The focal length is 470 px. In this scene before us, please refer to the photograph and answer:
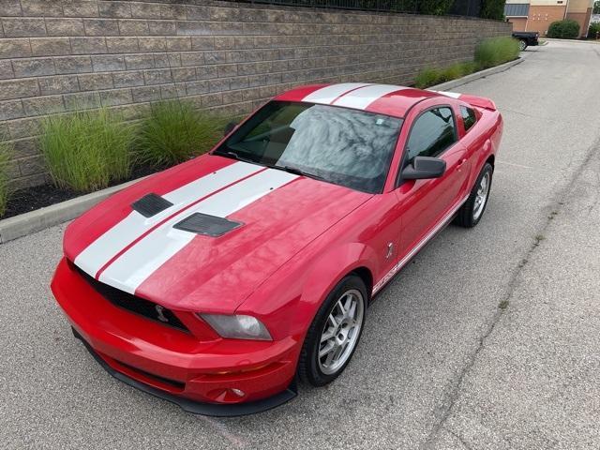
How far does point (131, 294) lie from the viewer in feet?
7.47

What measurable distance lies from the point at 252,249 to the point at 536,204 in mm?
4222

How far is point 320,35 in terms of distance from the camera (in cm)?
903

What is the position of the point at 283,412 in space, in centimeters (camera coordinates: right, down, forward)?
(-9, 103, 256)

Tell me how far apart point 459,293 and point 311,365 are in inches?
67.4

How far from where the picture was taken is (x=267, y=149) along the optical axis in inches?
140

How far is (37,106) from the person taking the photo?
505 cm

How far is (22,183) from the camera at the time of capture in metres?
5.12

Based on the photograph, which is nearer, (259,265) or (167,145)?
(259,265)

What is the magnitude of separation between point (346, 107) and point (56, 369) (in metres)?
2.68

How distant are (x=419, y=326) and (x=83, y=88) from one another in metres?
4.59

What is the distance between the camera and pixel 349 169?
3197 millimetres

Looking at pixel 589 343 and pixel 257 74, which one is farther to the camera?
pixel 257 74

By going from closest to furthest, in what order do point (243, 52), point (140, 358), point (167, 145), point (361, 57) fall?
1. point (140, 358)
2. point (167, 145)
3. point (243, 52)
4. point (361, 57)

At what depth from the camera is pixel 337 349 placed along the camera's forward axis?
108 inches

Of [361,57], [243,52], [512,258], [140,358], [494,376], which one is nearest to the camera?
[140,358]

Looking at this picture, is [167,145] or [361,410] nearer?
[361,410]

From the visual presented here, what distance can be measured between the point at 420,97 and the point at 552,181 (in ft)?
10.8

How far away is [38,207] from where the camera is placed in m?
4.77

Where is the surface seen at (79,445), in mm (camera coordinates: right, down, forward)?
(-1107, 1107, 2340)

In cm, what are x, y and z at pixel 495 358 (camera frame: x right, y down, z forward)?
(125, 86, 299)

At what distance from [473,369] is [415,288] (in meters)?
0.95

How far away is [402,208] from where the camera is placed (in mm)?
3123
